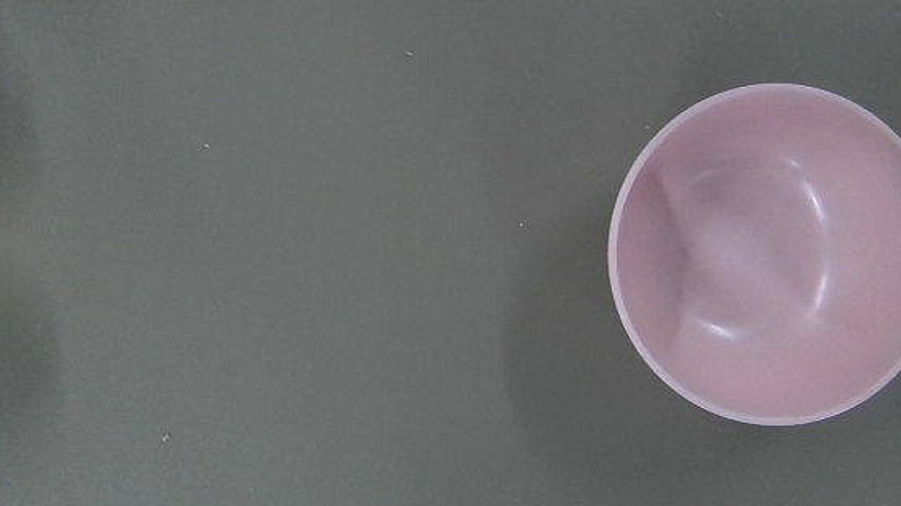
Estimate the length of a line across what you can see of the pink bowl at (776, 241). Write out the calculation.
Physical size ~ 13.2 cm
Edges: (776, 84), (776, 424)
Apparent size = 424 - 84 = 340 px
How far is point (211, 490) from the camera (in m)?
0.330
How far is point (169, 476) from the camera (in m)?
0.330
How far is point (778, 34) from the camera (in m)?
0.349
